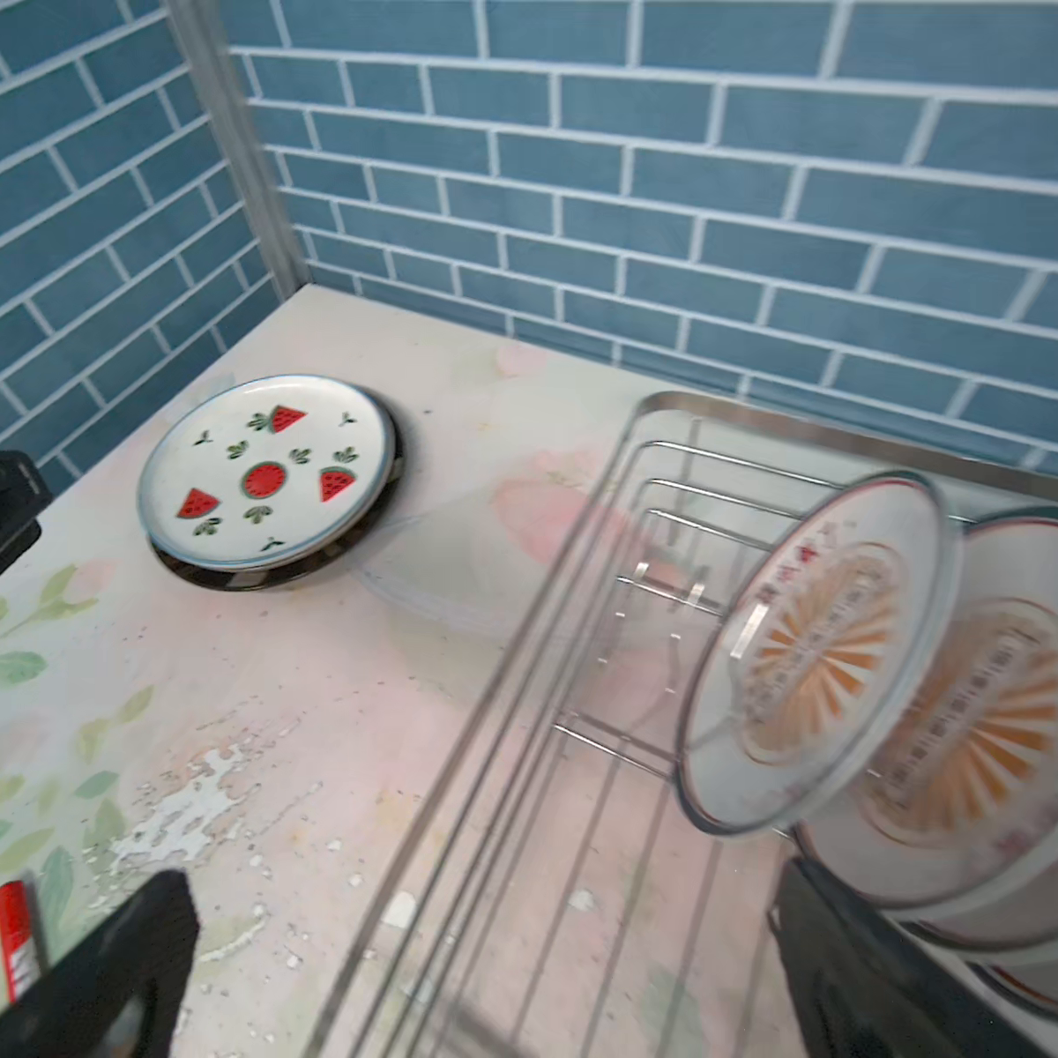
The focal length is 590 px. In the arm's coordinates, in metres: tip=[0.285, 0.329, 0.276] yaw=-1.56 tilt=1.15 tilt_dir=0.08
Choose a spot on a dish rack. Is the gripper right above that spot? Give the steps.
Dish rack: pixel (564, 927)
Going straight down, the gripper lands at: (551, 1013)
Offset right in the image ≈ 0.010 m
Offset up in the image ≈ 0.035 m
Image right, in the arm's axes = (cos(yaw), sin(yaw)) = (cos(-1.56), sin(-1.56)) = (0.011, -1.000)
Image up, in the arm's axes = (-sin(yaw), cos(yaw)) = (1.000, 0.011)
Move = offset right × image right + offset up × image up = 0.010 × (0.011, -1.000) + 0.035 × (1.000, 0.011) = (0.035, -0.010) m
Target = tip + move = (0.285, 0.329) + (0.035, -0.010) = (0.320, 0.319) m
Distance to move = √(0.035² + (-0.010)²) = 0.036 m
Lined up (within 0.02 m)? 0.036 ≥ 0.02, so no
